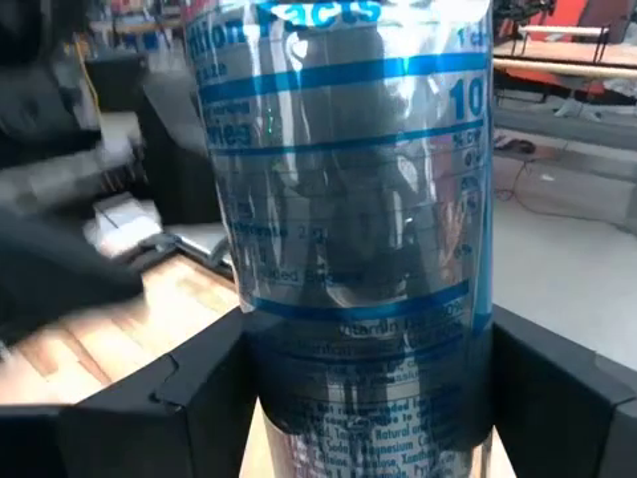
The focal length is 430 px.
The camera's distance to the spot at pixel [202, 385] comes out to 7 cm.
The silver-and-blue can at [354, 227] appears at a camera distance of 7 cm.
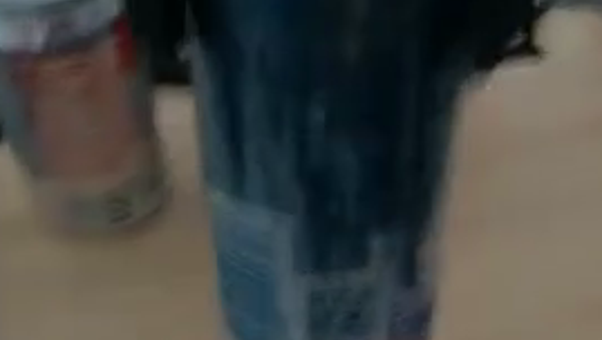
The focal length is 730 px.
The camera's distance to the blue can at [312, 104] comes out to 12 cm.
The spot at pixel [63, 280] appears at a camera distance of 33 cm.
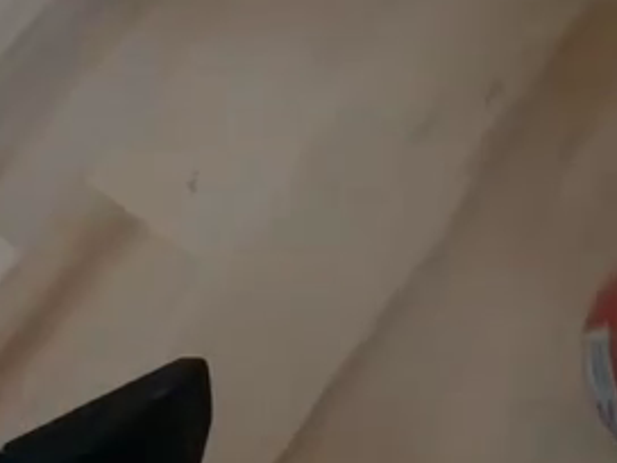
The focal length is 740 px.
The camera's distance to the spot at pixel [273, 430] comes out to 20 cm.
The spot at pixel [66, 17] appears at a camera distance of 24 cm.
